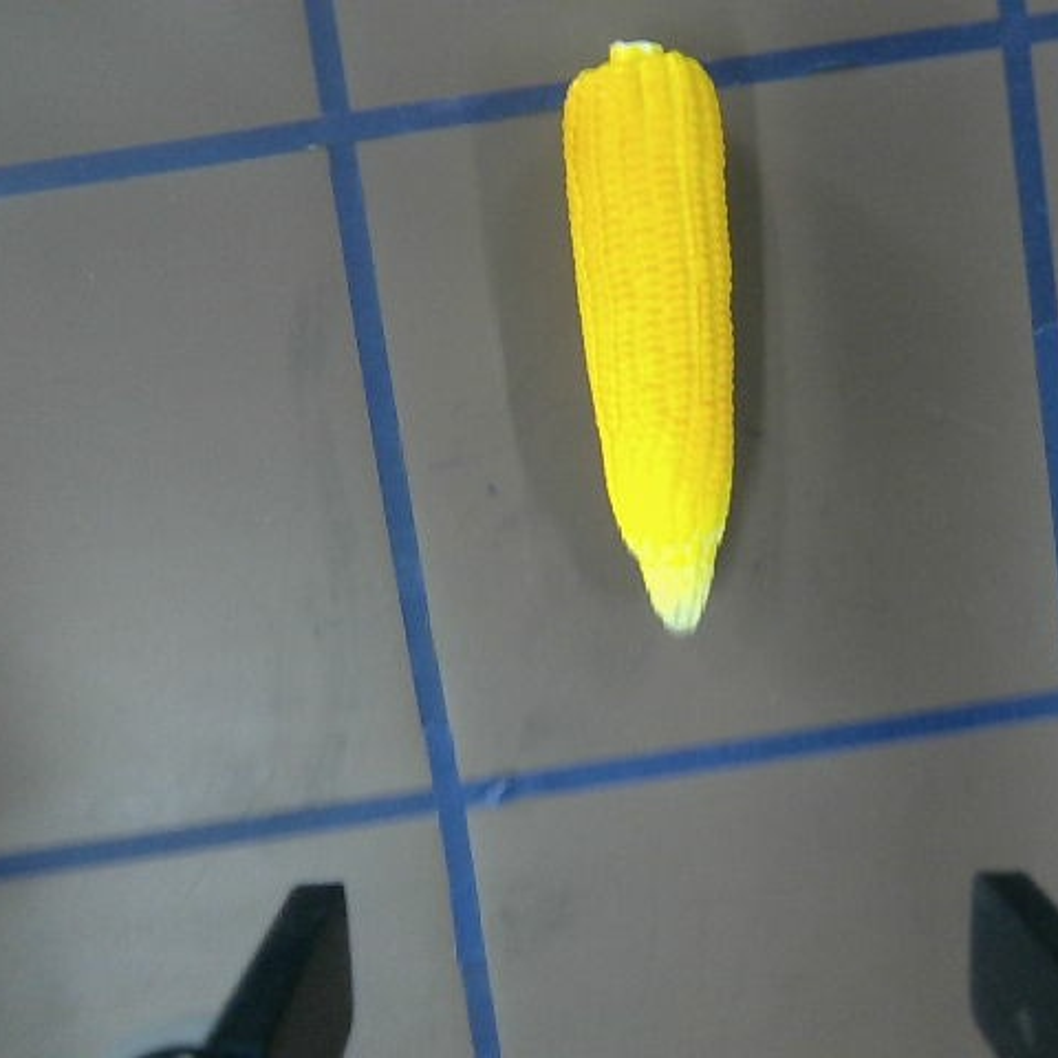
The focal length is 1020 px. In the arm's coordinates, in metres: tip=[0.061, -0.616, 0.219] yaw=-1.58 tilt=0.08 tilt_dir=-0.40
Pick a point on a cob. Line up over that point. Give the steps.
Cob: pixel (644, 142)
Going straight down, the gripper lands at: (600, 672)
Gap right in the picture ~ 0.014 m
Gap up in the picture ~ 0.172 m
Picture right, in the arm's axes = (cos(yaw), sin(yaw)) = (cos(-1.58), sin(-1.58)) = (-0.009, -1.000)
Picture up, in the arm's axes = (-sin(yaw), cos(yaw)) = (1.000, -0.009)
Move = gap right * picture right + gap up * picture up = 0.014 * (-0.009, -1.000) + 0.172 * (1.000, -0.009) = (0.172, -0.016) m
Target = tip + move = (0.061, -0.616) + (0.172, -0.016) = (0.233, -0.632) m
Distance to move = sqrt(0.172**2 + (-0.016)**2) = 0.173 m
Lined up before moving (within 0.02 m)? 0.173 >= 0.02, so no
